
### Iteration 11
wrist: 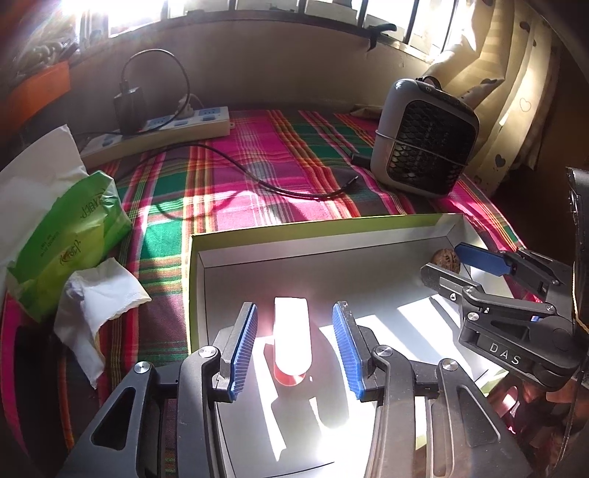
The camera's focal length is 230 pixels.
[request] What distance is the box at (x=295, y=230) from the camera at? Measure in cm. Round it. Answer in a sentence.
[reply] The box at (x=295, y=230) has a depth from the camera of 14 cm.
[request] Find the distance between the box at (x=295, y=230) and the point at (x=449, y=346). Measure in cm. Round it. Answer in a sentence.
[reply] distance from the box at (x=295, y=230) to the point at (x=449, y=346) is roughly 15 cm
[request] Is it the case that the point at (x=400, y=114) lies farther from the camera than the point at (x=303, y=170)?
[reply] No

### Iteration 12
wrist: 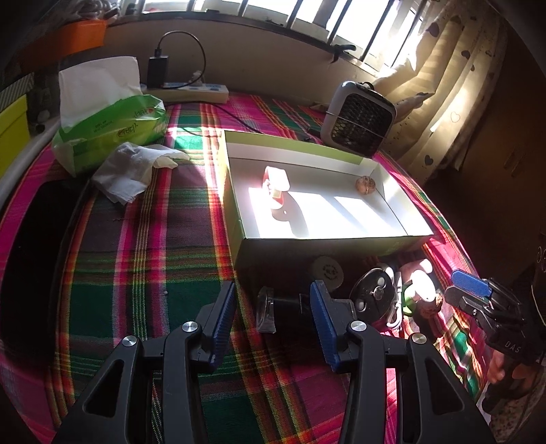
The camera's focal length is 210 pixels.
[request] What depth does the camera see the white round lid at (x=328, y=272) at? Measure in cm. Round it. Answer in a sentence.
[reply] In this image, the depth of the white round lid at (x=328, y=272) is roughly 15 cm.
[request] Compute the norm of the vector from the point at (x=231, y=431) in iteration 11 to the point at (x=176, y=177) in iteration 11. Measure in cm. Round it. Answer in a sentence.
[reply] The actual distance between the point at (x=231, y=431) in iteration 11 and the point at (x=176, y=177) in iteration 11 is close to 24 cm.
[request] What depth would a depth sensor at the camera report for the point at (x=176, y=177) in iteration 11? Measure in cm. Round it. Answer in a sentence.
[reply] The point at (x=176, y=177) in iteration 11 sits 22 cm from the camera.
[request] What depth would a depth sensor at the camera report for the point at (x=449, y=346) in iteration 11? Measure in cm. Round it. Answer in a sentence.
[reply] The point at (x=449, y=346) in iteration 11 has a depth from the camera of 13 cm.
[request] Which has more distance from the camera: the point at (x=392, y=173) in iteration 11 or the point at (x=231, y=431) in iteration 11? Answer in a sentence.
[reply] Comparing how far the point at (x=231, y=431) in iteration 11 and the point at (x=392, y=173) in iteration 11 are from the camera, the farther is the point at (x=392, y=173) in iteration 11.
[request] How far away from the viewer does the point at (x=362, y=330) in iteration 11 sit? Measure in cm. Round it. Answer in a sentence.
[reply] The range from the camera to the point at (x=362, y=330) in iteration 11 is 9 cm.
